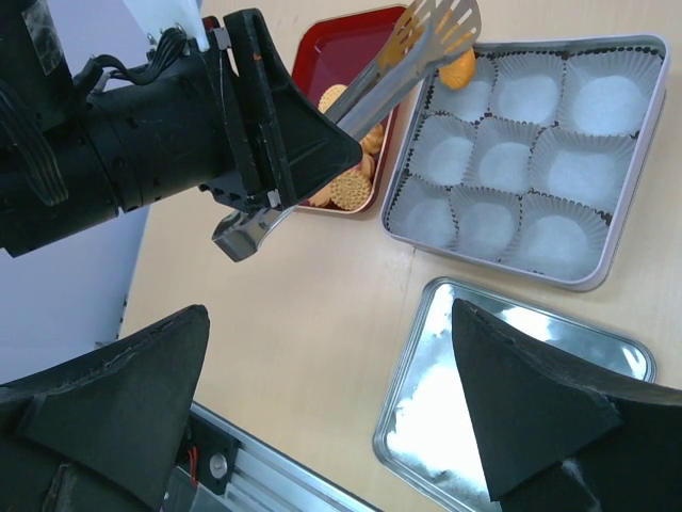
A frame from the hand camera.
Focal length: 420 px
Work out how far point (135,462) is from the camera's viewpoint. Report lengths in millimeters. approx. 97 mm
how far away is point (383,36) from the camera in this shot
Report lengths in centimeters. approx. 49.0 cm
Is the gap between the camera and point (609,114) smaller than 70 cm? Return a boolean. true
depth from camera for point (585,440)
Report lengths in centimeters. approx. 6.6 cm
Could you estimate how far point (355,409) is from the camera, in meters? approx. 0.428 m
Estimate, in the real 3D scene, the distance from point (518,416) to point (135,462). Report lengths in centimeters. approx. 8.8 cm
